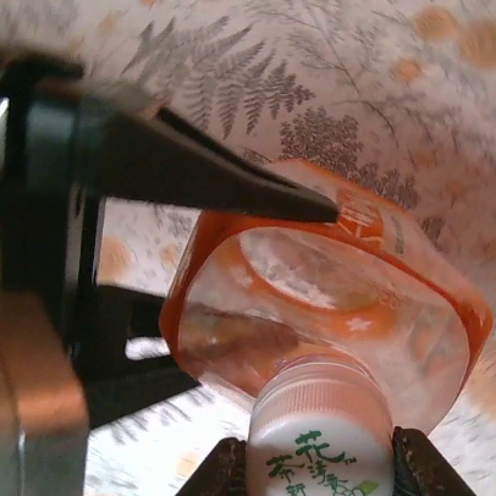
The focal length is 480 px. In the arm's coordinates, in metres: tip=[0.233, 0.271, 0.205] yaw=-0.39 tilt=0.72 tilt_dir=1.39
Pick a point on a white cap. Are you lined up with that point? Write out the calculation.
White cap: pixel (320, 477)
Spot straight below the gripper: (376, 426)
Offset right in the picture ≈ 0.004 m
Offset up in the picture ≈ 0.000 m
Picture right, in the arm's axes = (cos(yaw), sin(yaw)) = (cos(-0.39), sin(-0.39)) = (0.925, -0.380)
Picture up, in the arm's axes = (-sin(yaw), cos(yaw)) = (0.380, 0.925)
Move = offset right × picture right + offset up × picture up = 0.004 × (0.925, -0.380) + 0.000 × (0.380, 0.925) = (0.004, -0.002) m
Target = tip + move = (0.233, 0.271) + (0.004, -0.002) = (0.237, 0.269) m
Length of the move = √(0.004² + (-0.002)²) = 0.004 m
Lined up (within 0.02 m)? 0.004 < 0.02, so yes
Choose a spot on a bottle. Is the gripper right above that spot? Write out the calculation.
Bottle: pixel (339, 330)
Spot straight below the gripper: (376, 426)
Offset right in the picture ≈ 0.000 m
Offset up in the picture ≈ 0.031 m
Picture right, in the arm's axes = (cos(yaw), sin(yaw)) = (cos(-0.39), sin(-0.39)) = (0.925, -0.380)
Picture up, in the arm's axes = (-sin(yaw), cos(yaw)) = (0.380, 0.925)
Move = offset right × picture right + offset up × picture up = 0.000 × (0.925, -0.380) + 0.031 × (0.380, 0.925) = (0.012, 0.029) m
Target = tip + move = (0.233, 0.271) + (0.012, 0.029) = (0.245, 0.300) m
Length of the move = √(0.012² + 0.029²) = 0.031 m
Lined up (within 0.02 m)? 0.031 ≥ 0.02, so no
